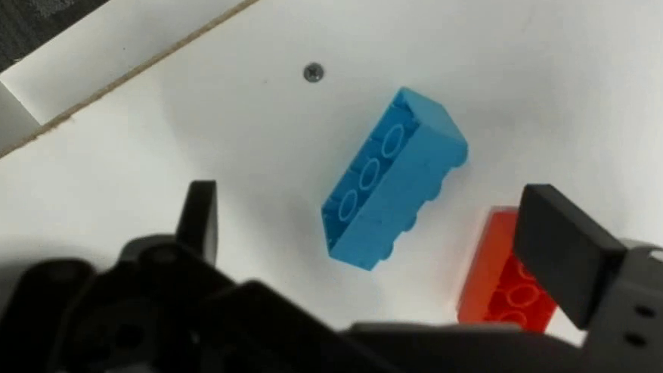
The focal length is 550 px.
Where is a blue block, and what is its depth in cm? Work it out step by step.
Pixel: (401, 191)
Endpoints: (342, 262), (443, 107)
Span in pixels = √((443 - 342)² + (262 - 107)²) = 185 px
True span ≈ 7.0 cm
Distance from the camera = focal length × true span / span in pixels = 550 × 7.0 / 185 = 20.8 cm
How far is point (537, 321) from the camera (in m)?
0.243
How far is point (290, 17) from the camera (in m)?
0.194
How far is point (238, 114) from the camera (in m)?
0.215
